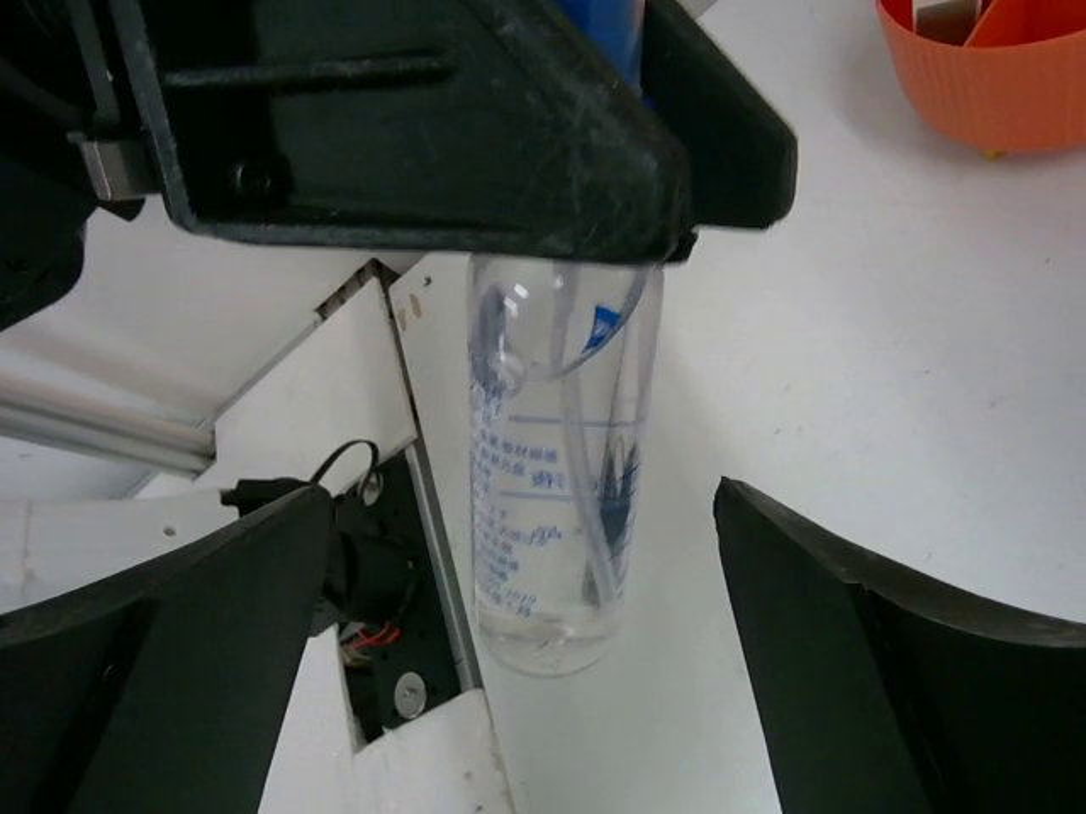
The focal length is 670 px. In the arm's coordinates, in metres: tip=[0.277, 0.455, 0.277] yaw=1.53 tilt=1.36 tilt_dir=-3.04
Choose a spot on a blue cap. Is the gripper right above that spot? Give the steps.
Blue cap: at (610, 27)
Where the gripper would land: (813, 625)
Gap right in the image ≈ 0.058 m (measured in the arm's xy plane; from this camera angle, the point appears left of the landing spot)
Gap up in the image ≈ 0.041 m
Image right, in the arm's axes = (cos(yaw), sin(yaw)) = (cos(1.53), sin(1.53)) = (0.041, 0.999)
Image up, in the arm's axes = (-sin(yaw), cos(yaw)) = (-0.999, 0.041)
Move = gap right × image right + gap up × image up = 0.058 × (0.041, 0.999) + 0.041 × (-0.999, 0.041) = (-0.039, 0.060) m
Goal = tip + move = (0.277, 0.455) + (-0.039, 0.060) = (0.238, 0.515) m
Length of the move = √((-0.039)² + 0.060²) = 0.072 m
Lined up (within 0.02 m)? 0.072 ≥ 0.02, so no
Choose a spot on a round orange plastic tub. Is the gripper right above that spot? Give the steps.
Round orange plastic tub: at (993, 94)
Where the gripper would land: (813, 625)
Gap right in the image ≈ 0.136 m
Gap up in the image ≈ 0.205 m
Image right, in the arm's axes = (cos(yaw), sin(yaw)) = (cos(1.53), sin(1.53)) = (0.041, 0.999)
Image up, in the arm's axes = (-sin(yaw), cos(yaw)) = (-0.999, 0.041)
Move = gap right × image right + gap up × image up = 0.136 × (0.041, 0.999) + 0.205 × (-0.999, 0.041) = (-0.199, 0.144) m
Goal = tip + move = (0.277, 0.455) + (-0.199, 0.144) = (0.078, 0.599) m
Length of the move = √((-0.199)² + 0.144²) = 0.246 m
Lined up (within 0.02 m)? 0.246 ≥ 0.02, so no
